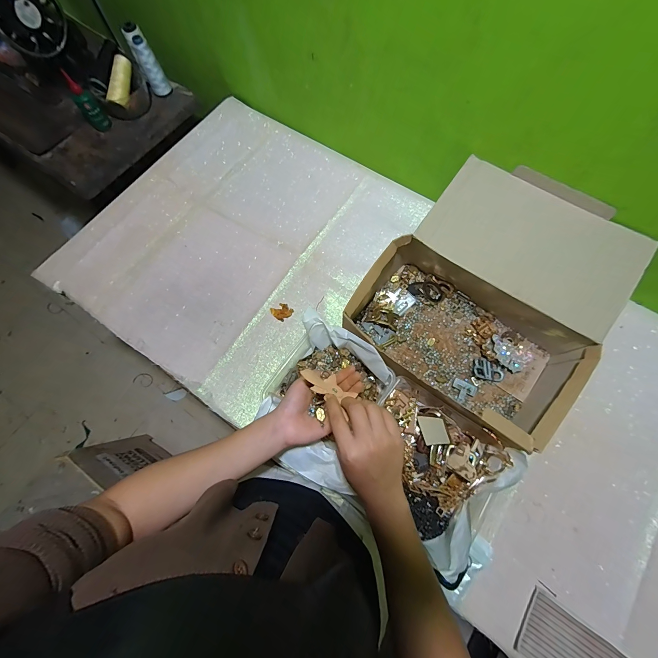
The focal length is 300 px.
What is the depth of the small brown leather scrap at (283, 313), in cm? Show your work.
Edge pixels: (275, 318), (291, 308)
True size ~ 3.8 cm
Size in the image = sqrt((291 - 275)**2 + (318 - 308)**2) = 19 px
Depth = focal length * true size / size in the image = 300 * 3.8 / 19 = 60.0 cm
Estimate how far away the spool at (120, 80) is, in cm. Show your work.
Edge pixels: (125, 56), (116, 104)
True size ~ 11.5 cm
Size in the image = sqrt((125 - 116)**2 + (104 - 56)**2) = 49 px
Depth = focal length * true size / size in the image = 300 * 11.5 / 49 = 70.4 cm
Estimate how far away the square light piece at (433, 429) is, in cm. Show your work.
Edge pixels: (417, 416), (450, 443)
True size ~ 6.3 cm
Size in the image = sqrt((450 - 417)**2 + (443 - 416)**2) = 43 px
Depth = focal length * true size / size in the image = 300 * 6.3 / 43 = 44.0 cm
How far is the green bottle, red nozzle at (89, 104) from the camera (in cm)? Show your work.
Edge pixels: (62, 68), (105, 132)
True size ~ 17.7 cm
Size in the image = sqrt((105 - 62)**2 + (132 - 68)**2) = 77 px
Depth = focal length * true size / size in the image = 300 * 17.7 / 77 = 69.0 cm
